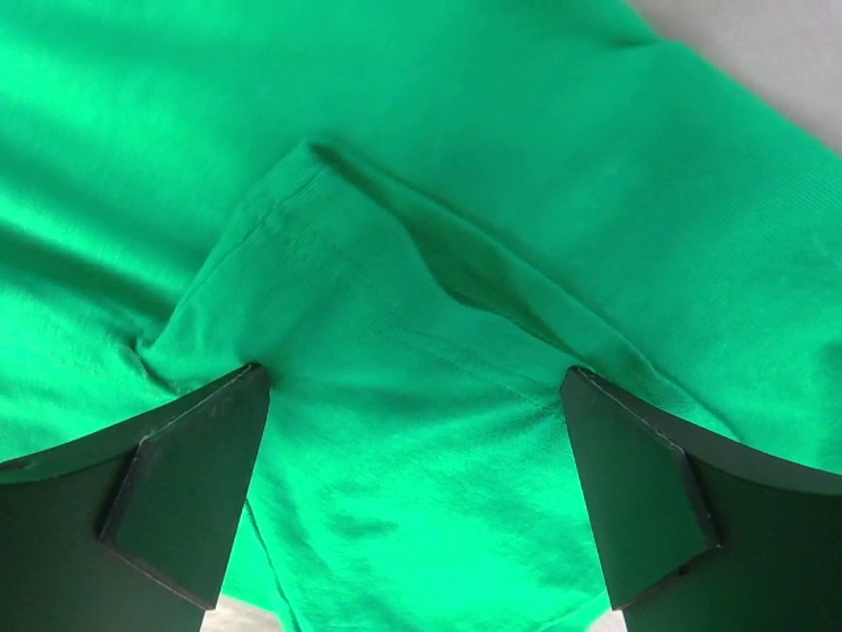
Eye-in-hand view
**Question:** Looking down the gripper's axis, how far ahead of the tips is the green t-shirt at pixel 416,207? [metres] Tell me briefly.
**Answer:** 0.026 metres along the approach axis.

